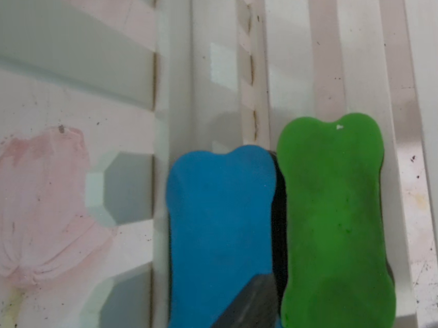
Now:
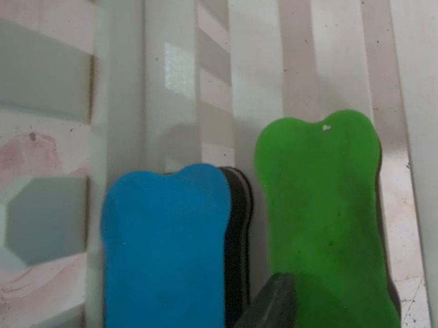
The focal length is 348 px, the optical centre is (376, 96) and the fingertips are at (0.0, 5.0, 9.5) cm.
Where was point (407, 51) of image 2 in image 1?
[421, 53]
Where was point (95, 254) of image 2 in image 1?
[161, 220]
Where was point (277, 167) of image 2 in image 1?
[295, 159]
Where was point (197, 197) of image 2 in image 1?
[248, 172]
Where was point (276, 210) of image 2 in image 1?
[293, 194]
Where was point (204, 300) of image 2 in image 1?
[254, 257]
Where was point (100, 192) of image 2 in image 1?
[164, 168]
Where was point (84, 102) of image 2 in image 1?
[150, 92]
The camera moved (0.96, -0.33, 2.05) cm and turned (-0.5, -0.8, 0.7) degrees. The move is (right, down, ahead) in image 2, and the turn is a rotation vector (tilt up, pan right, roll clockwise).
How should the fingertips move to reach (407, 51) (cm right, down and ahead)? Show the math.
Match in image 1: (421, 53)
Lens distortion: small
Corrected for the turn = (421, 53) rotated by (0.5, 0.8, -0.7) degrees = (425, 49)
Disparity in x = 425 - 407 = 18 px
Pixels from centre = 425 - 376 = 49 px
Depth = (focal length * move right - pixels from centre * move ahead) / disparity = (348 * 0.96 - 49 * 2.05) / 18 = (334.08 - 100.45) / 18 = 233.63 / 18 = 13.0 cm
Right of the camera = (x - centre x) * depth / focal length = (407 - 376) * 13.0 / 348 = 1.2 cm
Down from the camera = (y - centre y) * depth / focal length = (51 - 96) * 13.0 / 348 = -1.7 cm
Offset = (right, down, depth) - fingertips = (1.2, -1.7, 13.0) - (0.0, 5.0, 9.5) = (1.2, -6.7, 3.5) cm
Between the fingers? no
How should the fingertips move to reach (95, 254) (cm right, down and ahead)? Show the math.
Match in image 1: (161, 220)
Lens distortion: small
Corrected for the turn = (161, 220) rotated by (0.5, 0.8, -0.7) degrees = (170, 218)
Disparity in x = 170 - 95 = 75 px
Pixels from centre = 170 - 376 = -206 px
Depth = (focal length * move right - pixels from centre * move ahead) / disparity = (348 * 0.96 - (-206) * 2.05) / 75 = (334.08 - (-422.3)) / 75 = 756.38 / 75 = 10.1 cm
Right of the camera: about -8.2 cm
Down from the camera: about 4.3 cm
Offset = (right, down, depth) - fingertips = (-8.2, 4.3, 10.1) - (0.0, 5.0, 9.5) = (-8.2, -0.7, 0.6) cm
Between the fingers? no
